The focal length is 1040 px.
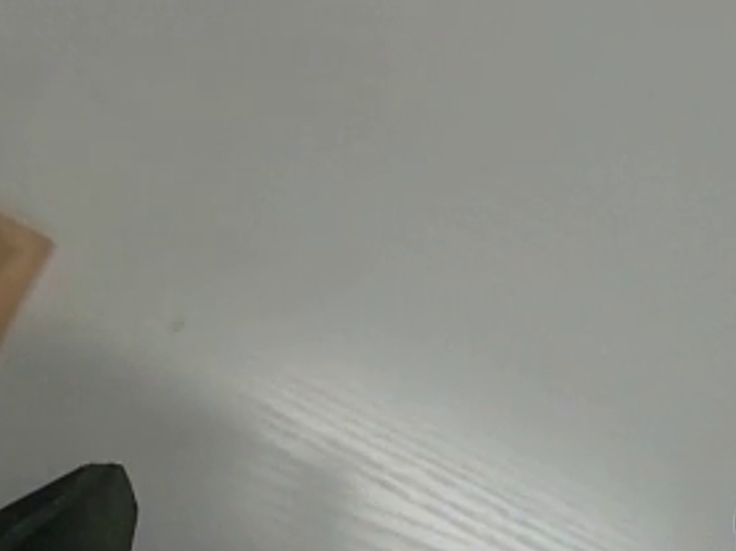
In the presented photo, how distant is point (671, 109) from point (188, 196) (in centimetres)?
19.8

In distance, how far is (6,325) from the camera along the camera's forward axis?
0.371m

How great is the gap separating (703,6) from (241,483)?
0.273m

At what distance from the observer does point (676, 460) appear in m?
0.401

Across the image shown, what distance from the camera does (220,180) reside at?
393 millimetres

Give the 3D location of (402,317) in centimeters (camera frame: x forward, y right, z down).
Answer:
(39.5, 1.3, 1.6)

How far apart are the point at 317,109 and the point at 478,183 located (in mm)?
68

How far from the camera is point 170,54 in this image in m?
0.399

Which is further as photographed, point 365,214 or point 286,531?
point 365,214

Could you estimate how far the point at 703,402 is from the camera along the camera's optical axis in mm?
407

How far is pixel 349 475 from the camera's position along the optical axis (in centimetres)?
38.2

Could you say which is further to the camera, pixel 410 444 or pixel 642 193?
pixel 642 193

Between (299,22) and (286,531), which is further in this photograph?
(299,22)

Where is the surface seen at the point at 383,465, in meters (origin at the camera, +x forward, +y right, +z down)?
(0.384, 0.006, 0.071)

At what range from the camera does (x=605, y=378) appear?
40.2cm

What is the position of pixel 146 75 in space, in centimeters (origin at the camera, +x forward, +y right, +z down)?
(39.6, -8.1, -7.3)

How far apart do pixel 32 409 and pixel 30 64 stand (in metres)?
0.125

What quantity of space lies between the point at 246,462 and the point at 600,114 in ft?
0.645

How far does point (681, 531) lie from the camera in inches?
15.60

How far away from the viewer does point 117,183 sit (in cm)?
38.8

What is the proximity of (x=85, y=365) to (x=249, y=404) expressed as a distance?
0.194ft
